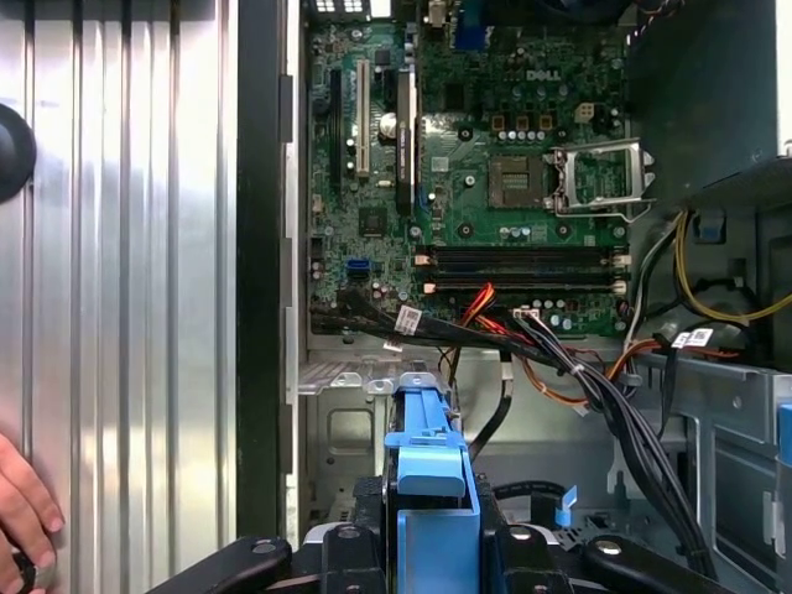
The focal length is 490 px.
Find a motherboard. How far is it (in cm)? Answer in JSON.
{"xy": [438, 139], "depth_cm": 37.8}
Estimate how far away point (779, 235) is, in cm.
36.5
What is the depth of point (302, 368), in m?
0.34
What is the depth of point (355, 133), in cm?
37.1
